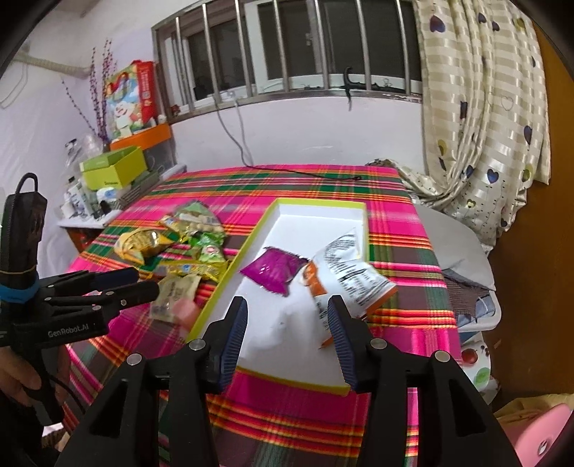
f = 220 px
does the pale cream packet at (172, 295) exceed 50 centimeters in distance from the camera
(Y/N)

N

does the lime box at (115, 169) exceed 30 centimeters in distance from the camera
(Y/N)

Y

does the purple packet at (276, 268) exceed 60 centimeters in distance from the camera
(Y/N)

N

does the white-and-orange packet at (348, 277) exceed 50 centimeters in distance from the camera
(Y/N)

N

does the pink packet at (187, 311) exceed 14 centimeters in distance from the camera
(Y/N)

Y

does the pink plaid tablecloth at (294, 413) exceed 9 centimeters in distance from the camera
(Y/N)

Y

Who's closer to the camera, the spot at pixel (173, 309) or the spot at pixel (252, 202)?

The spot at pixel (173, 309)

